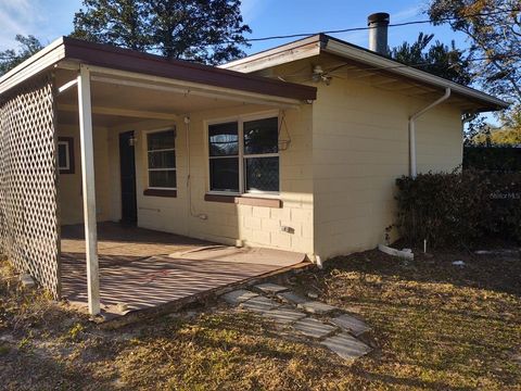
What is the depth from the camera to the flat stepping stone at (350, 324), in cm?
401.2
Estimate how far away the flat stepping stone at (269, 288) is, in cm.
494.1
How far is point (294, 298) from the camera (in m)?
4.699
